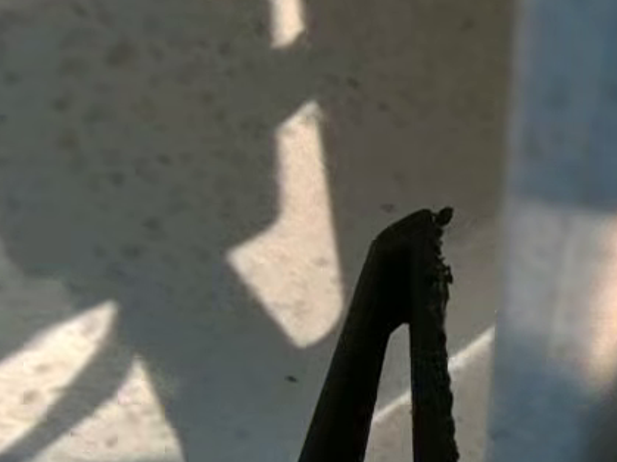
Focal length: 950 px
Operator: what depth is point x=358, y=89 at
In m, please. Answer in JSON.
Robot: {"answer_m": 0.175}
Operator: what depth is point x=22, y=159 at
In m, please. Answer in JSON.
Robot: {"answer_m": 0.148}
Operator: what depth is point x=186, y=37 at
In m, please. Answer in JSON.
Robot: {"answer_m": 0.149}
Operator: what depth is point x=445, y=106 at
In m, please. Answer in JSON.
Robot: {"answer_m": 0.191}
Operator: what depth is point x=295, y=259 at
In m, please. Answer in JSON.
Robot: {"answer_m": 0.198}
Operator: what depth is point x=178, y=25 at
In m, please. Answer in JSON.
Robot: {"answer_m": 0.147}
